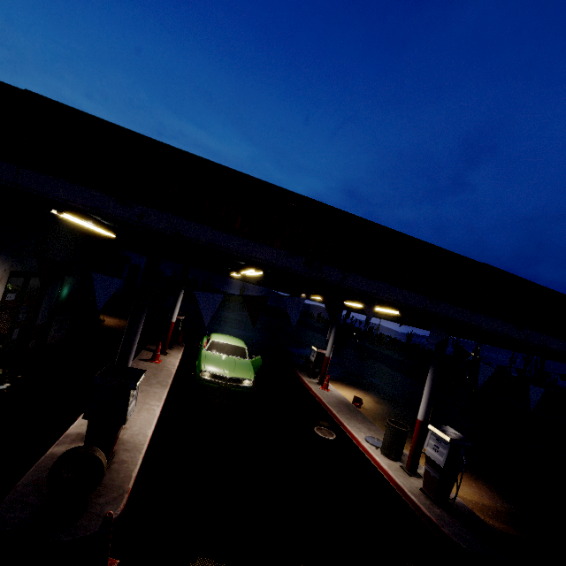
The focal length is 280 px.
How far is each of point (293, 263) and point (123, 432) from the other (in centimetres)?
544

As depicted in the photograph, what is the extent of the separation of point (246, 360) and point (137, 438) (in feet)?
18.1

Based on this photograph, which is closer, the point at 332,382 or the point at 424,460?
the point at 424,460

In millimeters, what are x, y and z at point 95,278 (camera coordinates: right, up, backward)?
(-1901, 49, -2863)

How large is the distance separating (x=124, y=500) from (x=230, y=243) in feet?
14.0

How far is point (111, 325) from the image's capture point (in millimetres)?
14555

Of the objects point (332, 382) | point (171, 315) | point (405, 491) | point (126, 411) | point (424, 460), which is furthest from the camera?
point (332, 382)

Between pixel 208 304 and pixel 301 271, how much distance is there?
108cm

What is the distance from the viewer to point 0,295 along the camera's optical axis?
7078 mm

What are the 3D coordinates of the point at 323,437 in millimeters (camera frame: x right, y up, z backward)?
(1212, -4648, -8523)

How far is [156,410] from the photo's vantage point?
7004 mm

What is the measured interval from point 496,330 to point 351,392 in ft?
38.3

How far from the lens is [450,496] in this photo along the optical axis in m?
6.79

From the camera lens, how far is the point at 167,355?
38.1 feet

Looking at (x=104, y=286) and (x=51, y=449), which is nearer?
(x=104, y=286)

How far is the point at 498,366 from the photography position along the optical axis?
8.14 metres

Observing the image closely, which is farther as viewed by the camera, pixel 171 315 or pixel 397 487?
pixel 171 315

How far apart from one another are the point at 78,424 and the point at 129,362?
1657 mm

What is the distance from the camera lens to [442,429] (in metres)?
6.68

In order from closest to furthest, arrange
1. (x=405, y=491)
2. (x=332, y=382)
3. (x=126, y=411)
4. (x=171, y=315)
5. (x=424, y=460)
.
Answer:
(x=126, y=411), (x=405, y=491), (x=424, y=460), (x=171, y=315), (x=332, y=382)

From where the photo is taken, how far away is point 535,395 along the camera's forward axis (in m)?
4.28

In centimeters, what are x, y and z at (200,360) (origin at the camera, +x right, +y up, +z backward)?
(-283, -265, -970)

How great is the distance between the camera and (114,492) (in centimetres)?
429
